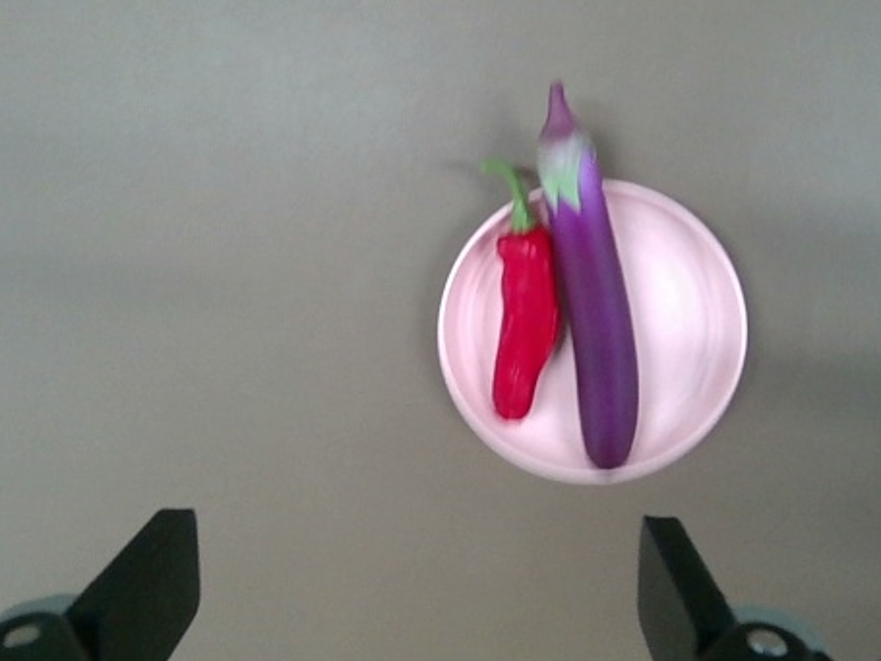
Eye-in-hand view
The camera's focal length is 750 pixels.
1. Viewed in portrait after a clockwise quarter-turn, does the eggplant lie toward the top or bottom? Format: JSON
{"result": "bottom"}
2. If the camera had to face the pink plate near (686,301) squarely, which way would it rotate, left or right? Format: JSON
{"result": "right"}
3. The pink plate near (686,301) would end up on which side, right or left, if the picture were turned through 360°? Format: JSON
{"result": "right"}
